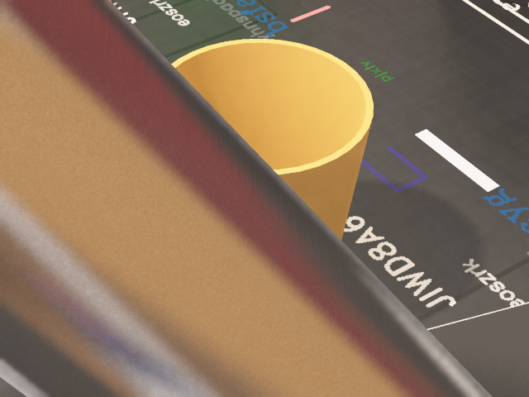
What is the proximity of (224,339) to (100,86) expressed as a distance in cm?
6.2

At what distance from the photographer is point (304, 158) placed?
22.90 inches

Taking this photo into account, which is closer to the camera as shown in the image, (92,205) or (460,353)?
(92,205)

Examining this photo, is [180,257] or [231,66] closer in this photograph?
[180,257]

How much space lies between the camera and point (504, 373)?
0.548m

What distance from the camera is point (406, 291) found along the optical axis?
0.596 metres

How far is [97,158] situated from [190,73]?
0.998 ft

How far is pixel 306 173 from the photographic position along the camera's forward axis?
0.494m

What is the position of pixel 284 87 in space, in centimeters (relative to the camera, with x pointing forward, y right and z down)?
(56.7, 0.9, -4.9)

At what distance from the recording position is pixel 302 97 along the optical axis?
0.566m

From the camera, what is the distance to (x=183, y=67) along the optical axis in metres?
0.547

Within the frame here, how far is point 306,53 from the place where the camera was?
554mm

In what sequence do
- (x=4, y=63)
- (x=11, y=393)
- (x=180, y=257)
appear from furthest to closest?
(x=11, y=393) → (x=180, y=257) → (x=4, y=63)

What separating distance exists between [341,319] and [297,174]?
7.82 inches

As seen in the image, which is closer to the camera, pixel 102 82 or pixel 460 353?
pixel 102 82

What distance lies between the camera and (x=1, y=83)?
236mm

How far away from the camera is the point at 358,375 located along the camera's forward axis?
300 mm

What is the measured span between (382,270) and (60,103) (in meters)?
0.378

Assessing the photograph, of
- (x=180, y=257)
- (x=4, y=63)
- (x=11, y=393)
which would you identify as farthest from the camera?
(x=11, y=393)

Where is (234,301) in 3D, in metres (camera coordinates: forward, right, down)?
(0.275, -0.006, 0.022)

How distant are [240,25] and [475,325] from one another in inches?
10.61

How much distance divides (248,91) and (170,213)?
312 millimetres

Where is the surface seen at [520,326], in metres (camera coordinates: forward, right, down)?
(0.569, 0.113, 0.056)
